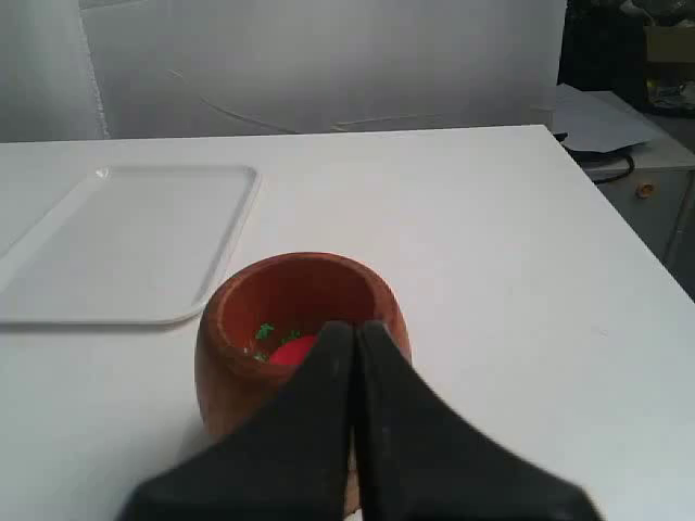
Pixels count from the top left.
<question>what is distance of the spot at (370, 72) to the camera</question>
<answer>0.760 m</answer>
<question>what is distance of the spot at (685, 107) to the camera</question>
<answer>3.089 m</answer>
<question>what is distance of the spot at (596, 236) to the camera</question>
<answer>0.490 m</answer>
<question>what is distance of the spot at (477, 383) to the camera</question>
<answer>0.347 m</answer>
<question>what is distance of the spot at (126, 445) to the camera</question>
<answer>0.314 m</answer>
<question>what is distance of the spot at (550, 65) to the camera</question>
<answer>0.726 m</answer>
